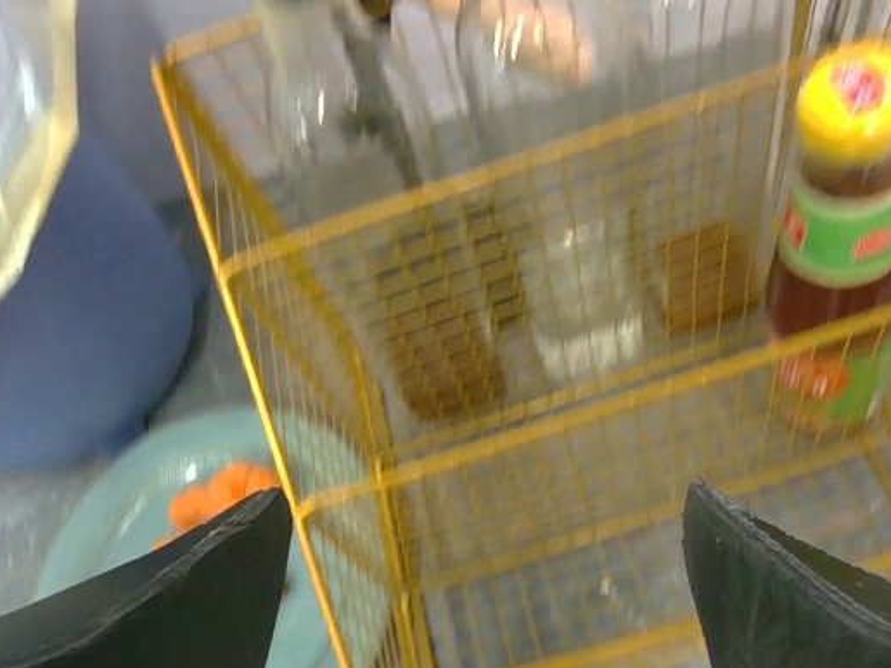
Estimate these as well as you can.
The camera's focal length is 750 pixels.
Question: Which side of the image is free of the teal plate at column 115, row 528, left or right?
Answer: right

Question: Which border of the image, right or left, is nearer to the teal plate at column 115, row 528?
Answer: left

